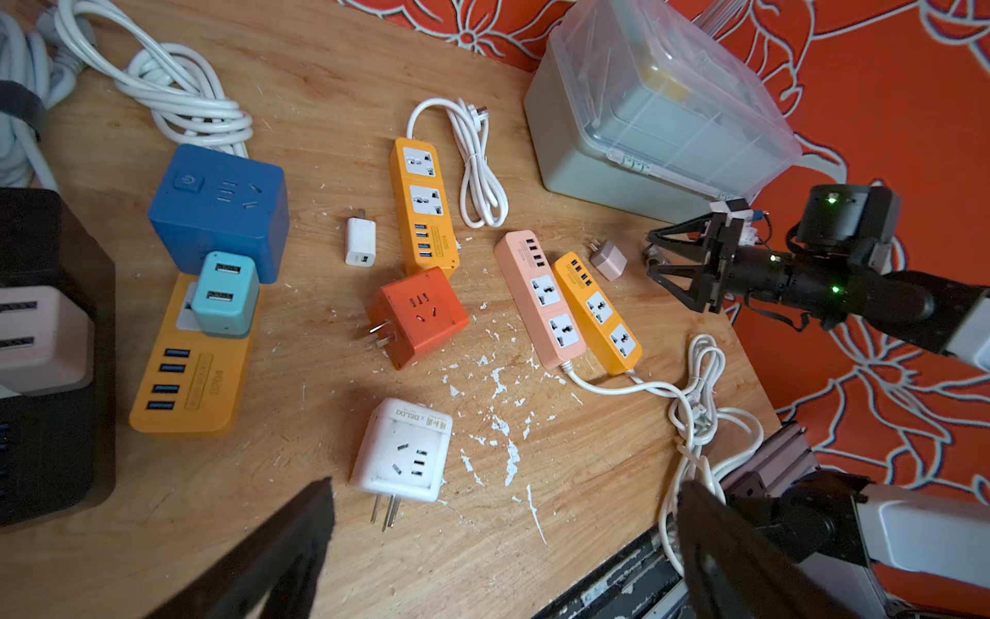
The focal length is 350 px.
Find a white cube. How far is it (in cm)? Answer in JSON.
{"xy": [404, 453], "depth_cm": 24.2}
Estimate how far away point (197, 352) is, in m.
0.231
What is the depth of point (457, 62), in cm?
55.3
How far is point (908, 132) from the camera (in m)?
0.502
